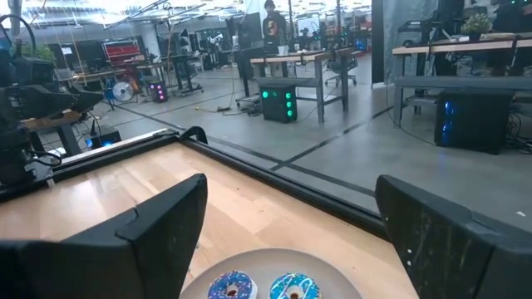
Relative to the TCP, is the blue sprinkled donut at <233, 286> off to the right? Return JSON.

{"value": false}

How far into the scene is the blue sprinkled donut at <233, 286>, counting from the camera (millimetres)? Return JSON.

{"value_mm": 271}

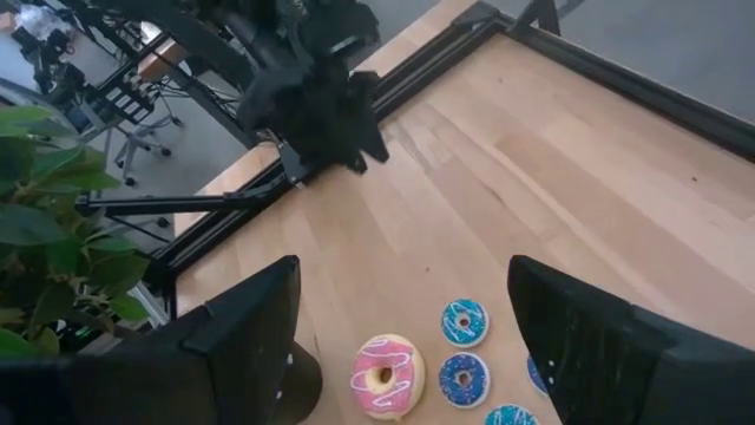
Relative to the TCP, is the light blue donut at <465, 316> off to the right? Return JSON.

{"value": true}

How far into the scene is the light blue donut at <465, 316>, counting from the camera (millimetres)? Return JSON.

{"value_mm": 399}

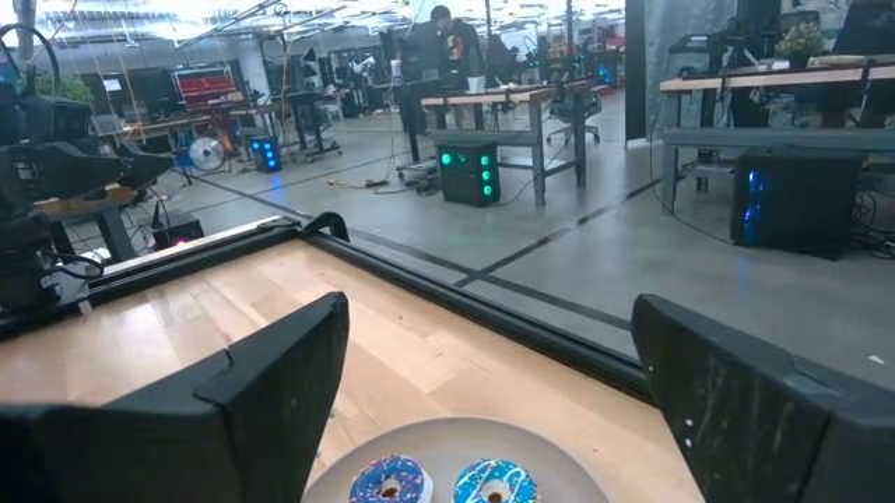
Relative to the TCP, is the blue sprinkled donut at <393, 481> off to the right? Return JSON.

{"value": false}

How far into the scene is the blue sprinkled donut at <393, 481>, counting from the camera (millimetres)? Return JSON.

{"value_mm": 271}

